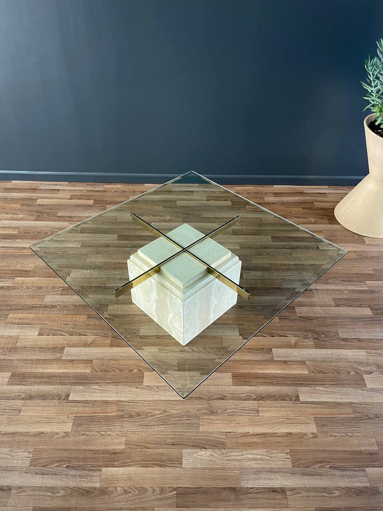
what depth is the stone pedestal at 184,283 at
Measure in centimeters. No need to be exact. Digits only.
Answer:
193
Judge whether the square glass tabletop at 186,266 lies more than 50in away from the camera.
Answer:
yes
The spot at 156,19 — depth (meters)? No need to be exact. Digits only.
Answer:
2.73
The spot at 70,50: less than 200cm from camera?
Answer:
no
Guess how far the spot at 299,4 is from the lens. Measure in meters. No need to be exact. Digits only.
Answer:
2.68
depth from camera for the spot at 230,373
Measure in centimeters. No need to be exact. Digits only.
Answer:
224
